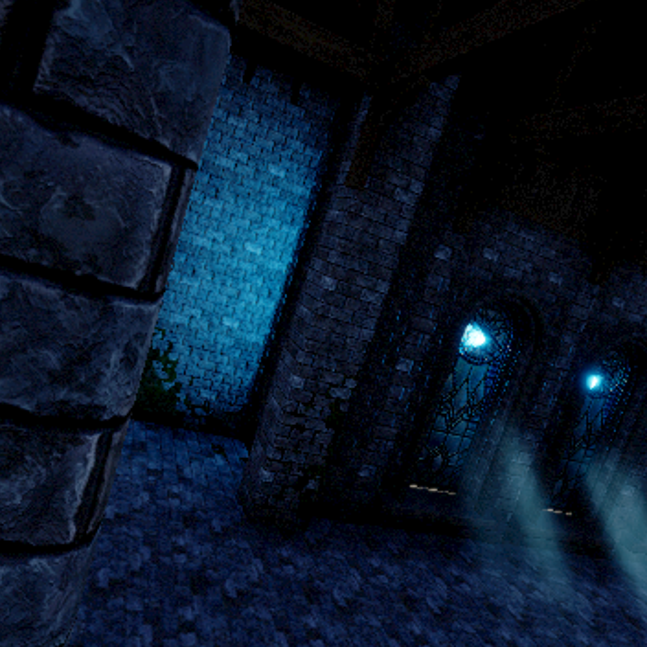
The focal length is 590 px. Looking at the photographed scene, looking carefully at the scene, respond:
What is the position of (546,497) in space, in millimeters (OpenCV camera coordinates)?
(4321, 3358, 10951)

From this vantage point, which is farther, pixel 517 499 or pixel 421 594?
pixel 517 499

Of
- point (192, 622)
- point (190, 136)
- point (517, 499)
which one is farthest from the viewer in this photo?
point (517, 499)

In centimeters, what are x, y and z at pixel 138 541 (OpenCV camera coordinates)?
(-238, 286, 772)

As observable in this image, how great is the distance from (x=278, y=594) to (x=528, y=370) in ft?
19.0

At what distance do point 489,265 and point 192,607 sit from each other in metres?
6.82

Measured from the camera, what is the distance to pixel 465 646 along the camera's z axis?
7.53 metres

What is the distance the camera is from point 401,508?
32.6 feet

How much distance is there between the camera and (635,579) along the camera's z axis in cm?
1145

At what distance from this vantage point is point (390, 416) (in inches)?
388

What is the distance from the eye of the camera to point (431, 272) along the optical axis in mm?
9509

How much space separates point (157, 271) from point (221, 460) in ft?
35.3

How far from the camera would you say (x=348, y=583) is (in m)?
8.19

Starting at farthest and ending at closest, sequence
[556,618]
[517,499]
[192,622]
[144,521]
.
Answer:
1. [517,499]
2. [556,618]
3. [144,521]
4. [192,622]

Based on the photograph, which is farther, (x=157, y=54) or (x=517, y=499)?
(x=517, y=499)

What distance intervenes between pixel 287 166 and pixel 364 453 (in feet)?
18.6

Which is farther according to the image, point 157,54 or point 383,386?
point 383,386

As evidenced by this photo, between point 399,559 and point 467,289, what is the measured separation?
459 centimetres

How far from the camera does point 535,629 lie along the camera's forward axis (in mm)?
8444

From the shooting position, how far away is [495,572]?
990cm

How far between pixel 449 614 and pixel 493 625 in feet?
2.27

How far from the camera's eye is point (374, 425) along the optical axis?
988cm

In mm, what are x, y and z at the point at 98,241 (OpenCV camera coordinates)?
(-304, -109, 828)
